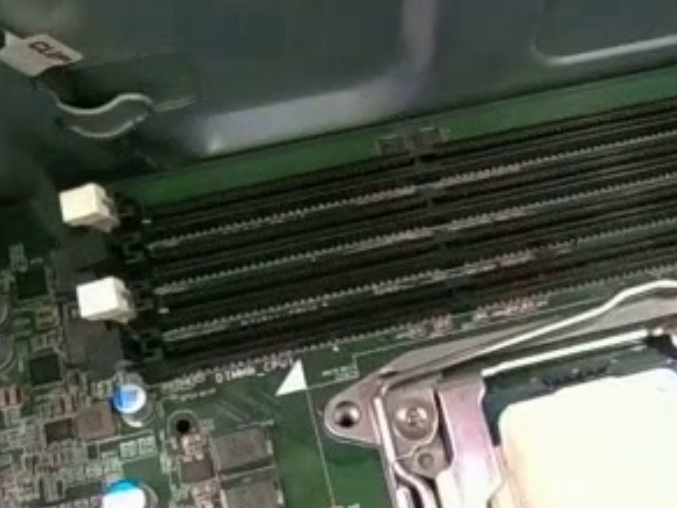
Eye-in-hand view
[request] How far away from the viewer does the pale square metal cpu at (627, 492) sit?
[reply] 16.9 cm
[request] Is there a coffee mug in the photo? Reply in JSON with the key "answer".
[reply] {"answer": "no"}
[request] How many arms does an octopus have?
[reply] An octopus has eight arms.
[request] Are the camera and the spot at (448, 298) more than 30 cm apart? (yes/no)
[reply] no
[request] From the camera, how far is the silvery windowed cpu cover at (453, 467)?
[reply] 17.4 cm
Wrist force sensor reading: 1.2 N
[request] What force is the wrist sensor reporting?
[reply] The wrist sensor is reporting 1.2 N.
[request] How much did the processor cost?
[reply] The photo doesn't show what the processor cost, so I can't tell.
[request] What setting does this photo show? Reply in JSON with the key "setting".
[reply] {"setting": "inside a computer case, looking at a motherboard"}
